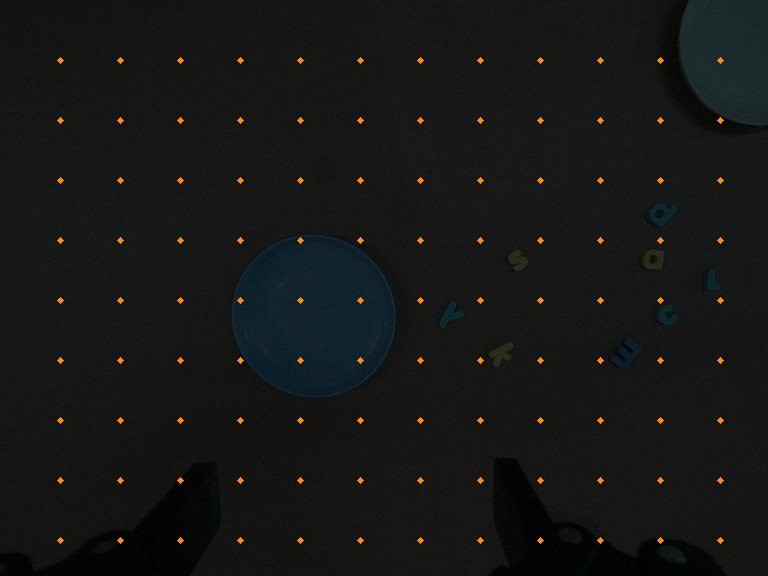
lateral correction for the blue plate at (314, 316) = 8 cm to the left
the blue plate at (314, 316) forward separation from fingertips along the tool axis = 42 cm
